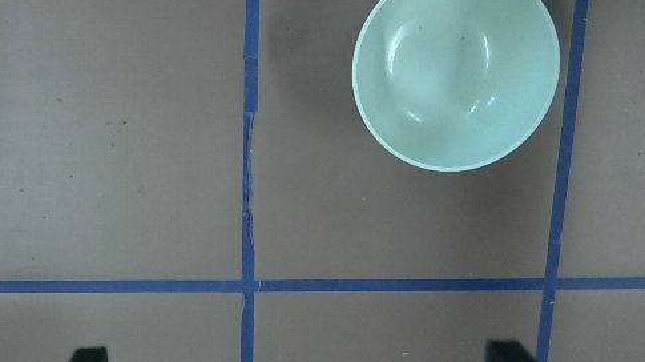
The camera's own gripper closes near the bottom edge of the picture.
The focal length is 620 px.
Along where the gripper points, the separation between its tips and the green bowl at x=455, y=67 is 30.4 centimetres.
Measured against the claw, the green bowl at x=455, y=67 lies right.
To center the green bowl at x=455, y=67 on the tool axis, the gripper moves 14.0 centimetres to the right and 7.4 centimetres up.
